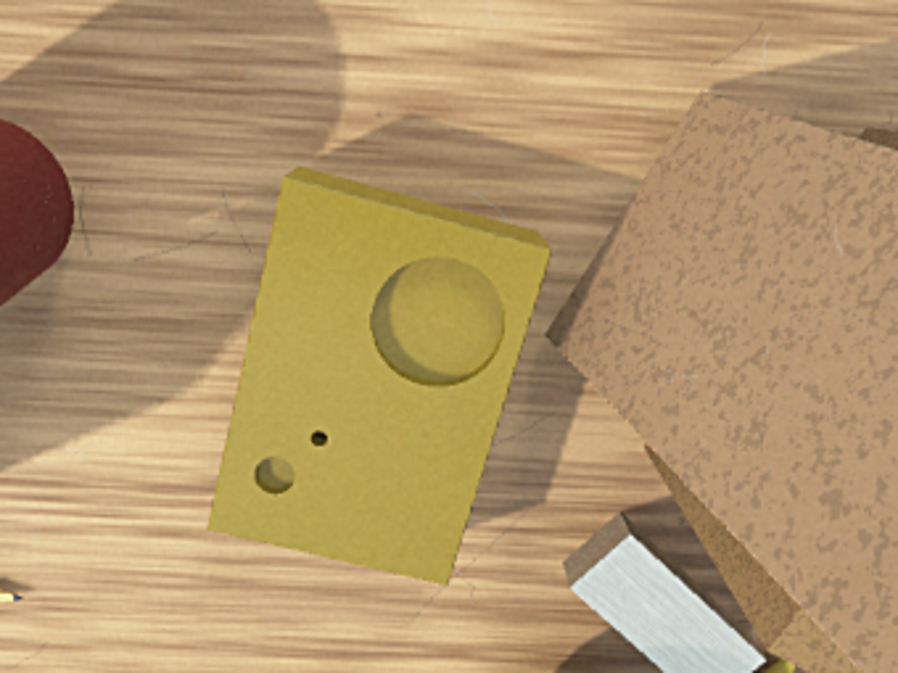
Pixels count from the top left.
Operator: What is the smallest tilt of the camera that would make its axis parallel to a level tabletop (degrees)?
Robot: 75
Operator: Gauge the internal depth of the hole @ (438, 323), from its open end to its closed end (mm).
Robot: 5
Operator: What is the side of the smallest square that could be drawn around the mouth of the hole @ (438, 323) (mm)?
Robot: 38
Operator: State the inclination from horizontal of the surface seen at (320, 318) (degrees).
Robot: 0
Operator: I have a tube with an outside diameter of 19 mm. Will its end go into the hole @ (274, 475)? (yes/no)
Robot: No.
